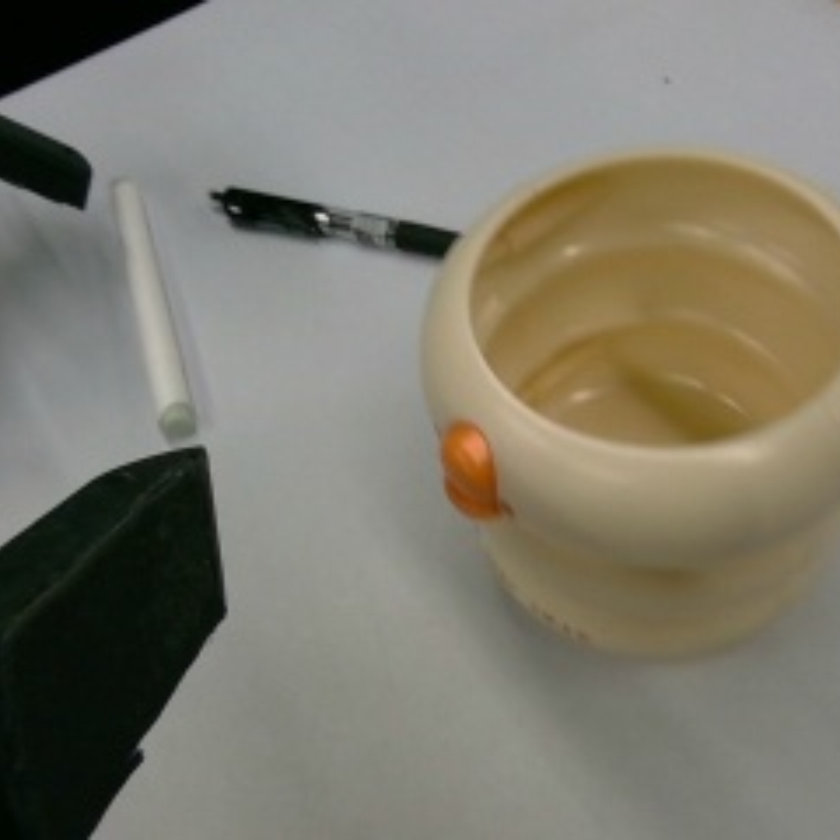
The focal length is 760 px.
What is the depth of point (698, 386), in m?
0.215
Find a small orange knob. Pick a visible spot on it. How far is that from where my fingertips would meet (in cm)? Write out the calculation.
Where the fingertips would meet: pixel (573, 464), depth ≈ 11.2 cm
Small orange knob: pixel (467, 474), depth ≈ 14.6 cm
Forward = object depth - fingertip depth = 14.6 - 11.2 = 3.4 cm
Right of the fingertips ≈ -1.8 cm
Down from the fingertips ≈ 0.4 cm
Total distance = sqrt(forward^2 + right^2 + down^2) = sqrt(3.4^2 + (-1.8)^2 + 0.4^2) = 3.9 cm
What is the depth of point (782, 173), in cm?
16.5
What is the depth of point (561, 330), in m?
0.199
